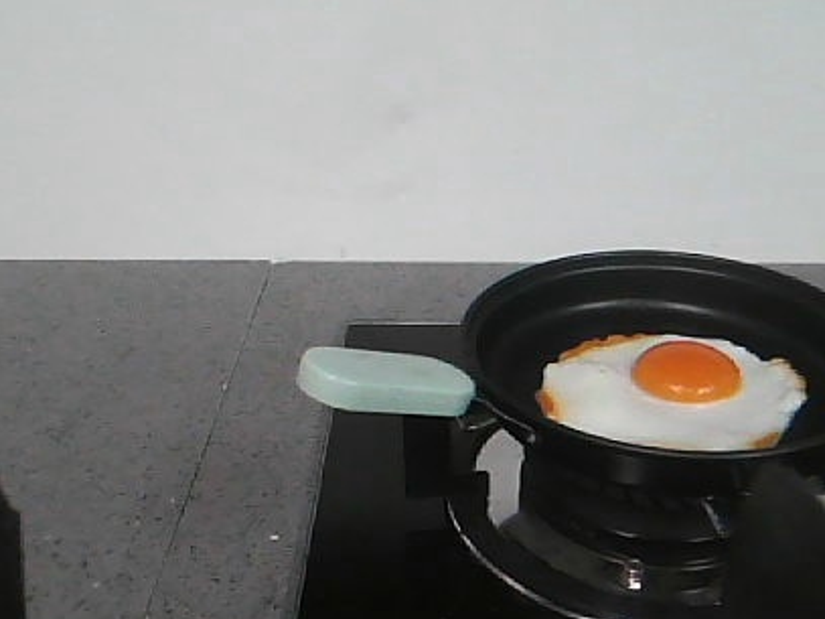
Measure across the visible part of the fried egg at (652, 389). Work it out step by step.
True size ≈ 10.1 cm
Endpoints: (545, 381), (803, 402)
Apparent size = √((803 - 545)² + (402 - 381)²) = 259 px
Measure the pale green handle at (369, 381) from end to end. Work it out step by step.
True size ≈ 6.2 cm
Endpoints: (298, 374), (473, 392)
Apparent size = √((473 - 298)² + (392 - 374)²) = 176 px
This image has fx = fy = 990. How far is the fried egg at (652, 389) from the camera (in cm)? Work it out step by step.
Distance = focal length · true size / apparent size = 990 · 10.1 / 259 = 38.6 cm
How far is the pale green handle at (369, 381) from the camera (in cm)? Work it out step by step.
Distance = focal length · true size / apparent size = 990 · 6.2 / 176 = 34.9 cm
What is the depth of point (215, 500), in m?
0.458
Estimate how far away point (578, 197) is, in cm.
66.7
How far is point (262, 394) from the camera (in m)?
0.540
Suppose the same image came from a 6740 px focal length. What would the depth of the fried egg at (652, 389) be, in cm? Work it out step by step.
Distance = focal length · true size / apparent size = 6740 · 10.1 / 259 = 262.8 cm
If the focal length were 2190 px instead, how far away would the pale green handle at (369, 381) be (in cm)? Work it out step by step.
Distance = focal length · true size / apparent size = 2190 · 6.2 / 176 = 77.1 cm
